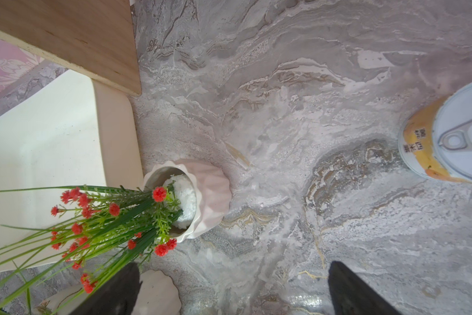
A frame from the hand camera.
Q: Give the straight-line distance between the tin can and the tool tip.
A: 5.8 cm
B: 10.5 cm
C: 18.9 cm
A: C
